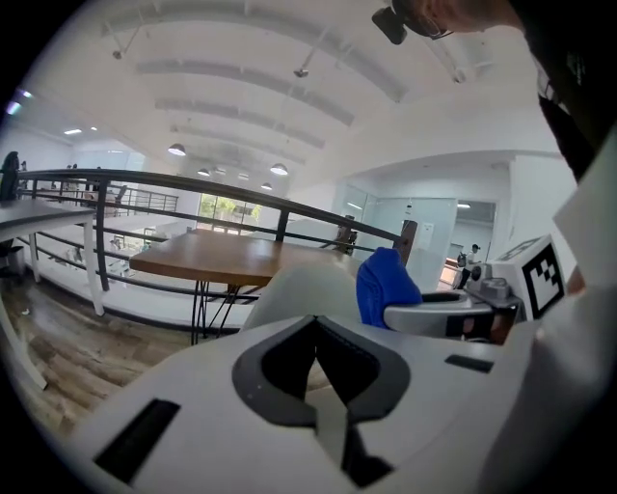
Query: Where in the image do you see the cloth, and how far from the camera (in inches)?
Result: [385, 286], 5.2 inches
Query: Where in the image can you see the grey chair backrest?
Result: [301, 289]
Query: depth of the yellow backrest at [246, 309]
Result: Not in the image.
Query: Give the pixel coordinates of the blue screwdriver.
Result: Not found.
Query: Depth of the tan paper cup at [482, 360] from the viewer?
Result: Not in the image.
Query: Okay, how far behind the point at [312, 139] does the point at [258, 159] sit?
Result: About 50.0 inches.
